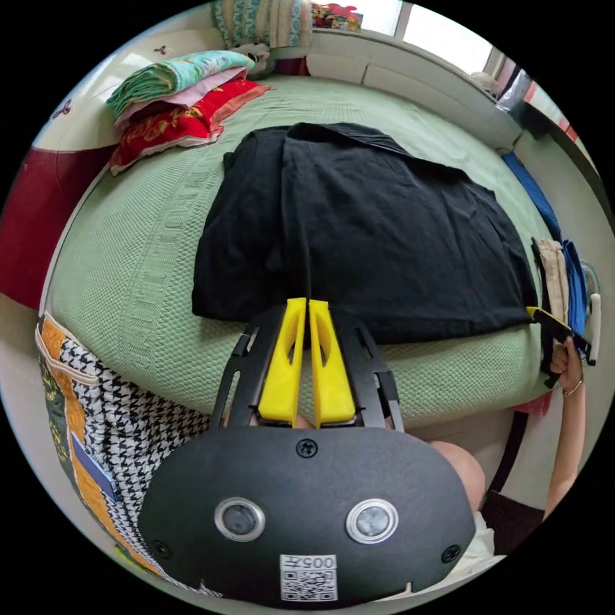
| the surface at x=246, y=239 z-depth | 0.205 metres |
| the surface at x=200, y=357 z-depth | 0.216 metres |
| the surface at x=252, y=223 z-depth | 0.205 metres |
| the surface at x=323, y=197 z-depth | 0.218 metres |
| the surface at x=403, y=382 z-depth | 0.212 metres |
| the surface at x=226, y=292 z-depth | 0.204 metres |
